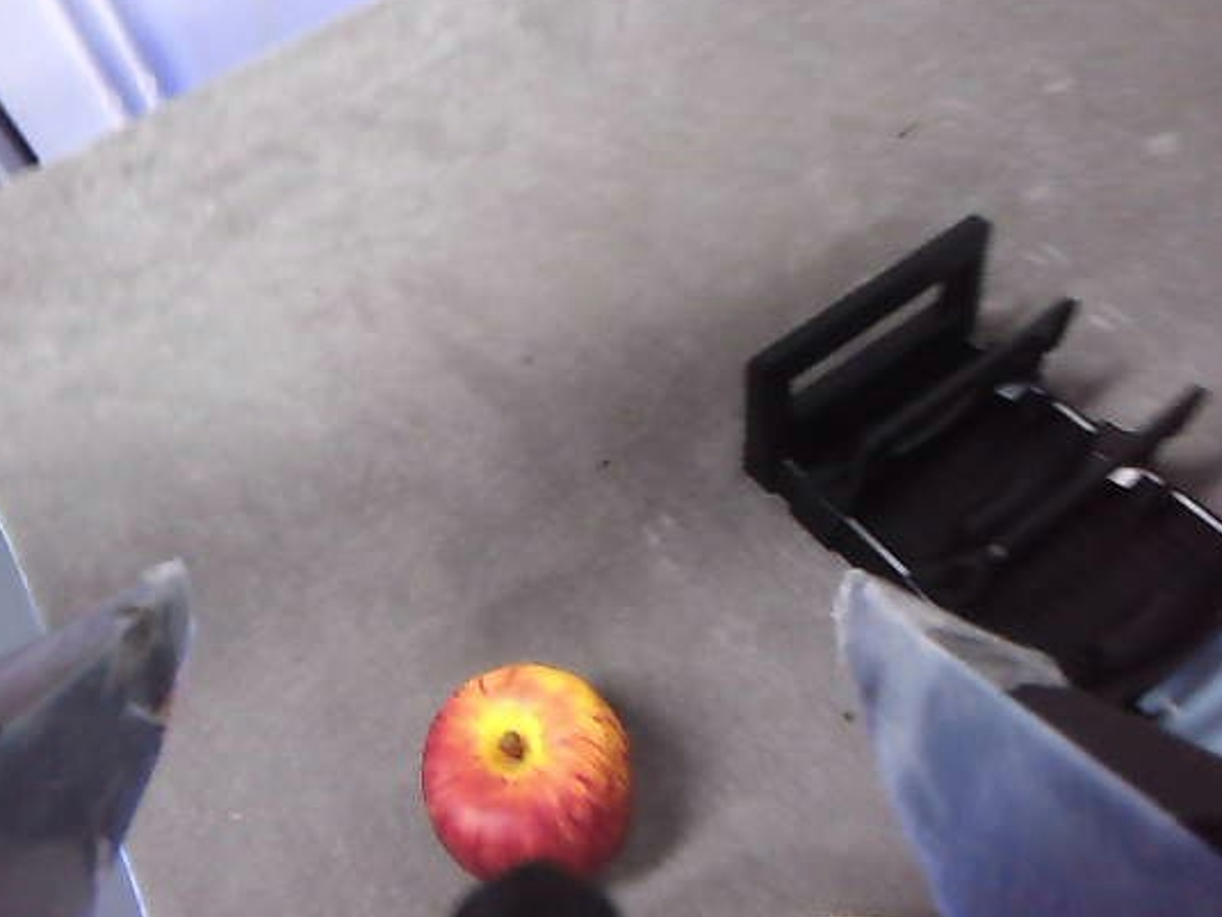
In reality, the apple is 6.7 cm wide.
